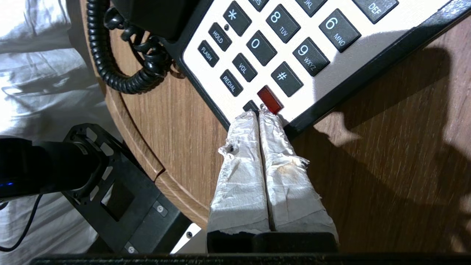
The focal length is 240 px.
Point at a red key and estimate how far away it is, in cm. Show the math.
Position in the image: (269, 99)
Edges: (261, 89), (279, 111)
Apparent size = sqrt((279 - 261)^2 + (111 - 89)^2) = 28 px
Real size: about 1.5 cm
Depth = focal length * real size / apparent size = 240 * 1.5 / 28 = 12.9 cm
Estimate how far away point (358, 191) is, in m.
0.15
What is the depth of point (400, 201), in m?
0.14
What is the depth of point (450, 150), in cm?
12.3
